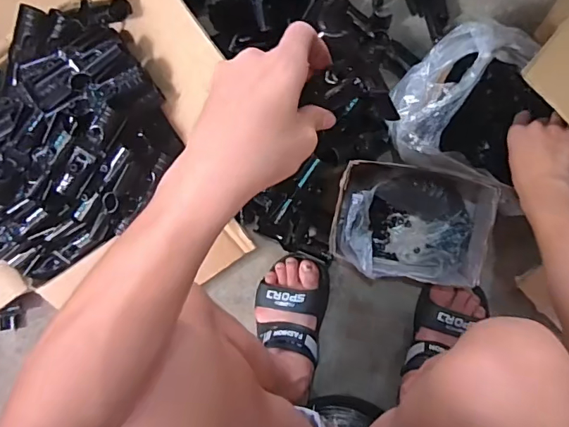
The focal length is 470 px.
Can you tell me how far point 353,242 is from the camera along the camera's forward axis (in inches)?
25.04

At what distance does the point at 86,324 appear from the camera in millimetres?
303

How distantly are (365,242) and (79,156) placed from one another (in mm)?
381

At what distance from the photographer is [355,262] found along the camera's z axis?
62.7 cm

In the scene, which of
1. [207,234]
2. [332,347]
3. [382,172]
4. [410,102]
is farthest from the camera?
[332,347]

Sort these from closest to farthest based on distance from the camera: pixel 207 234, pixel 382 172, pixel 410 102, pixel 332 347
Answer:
pixel 207 234, pixel 410 102, pixel 382 172, pixel 332 347

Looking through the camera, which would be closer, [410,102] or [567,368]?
[567,368]

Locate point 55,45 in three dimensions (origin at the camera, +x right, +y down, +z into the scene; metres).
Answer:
(-0.317, -0.232, 0.651)

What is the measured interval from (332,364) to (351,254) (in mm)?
233

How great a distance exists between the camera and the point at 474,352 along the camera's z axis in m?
0.344

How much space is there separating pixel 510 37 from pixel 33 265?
714 mm

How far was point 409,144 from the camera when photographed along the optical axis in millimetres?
618

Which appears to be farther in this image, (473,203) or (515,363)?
(473,203)

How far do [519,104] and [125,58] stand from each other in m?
0.530

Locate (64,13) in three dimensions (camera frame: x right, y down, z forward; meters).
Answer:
(-0.300, -0.273, 0.643)

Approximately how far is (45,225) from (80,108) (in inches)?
6.69

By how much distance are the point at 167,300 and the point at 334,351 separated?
20.09 inches

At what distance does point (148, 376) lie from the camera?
13.34 inches

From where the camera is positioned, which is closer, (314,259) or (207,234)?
(207,234)

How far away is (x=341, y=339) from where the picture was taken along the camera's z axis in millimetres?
763

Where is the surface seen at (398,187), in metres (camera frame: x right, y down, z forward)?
(0.166, -0.038, 0.687)

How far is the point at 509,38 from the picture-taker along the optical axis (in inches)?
23.13

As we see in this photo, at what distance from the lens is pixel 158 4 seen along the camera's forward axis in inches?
22.14
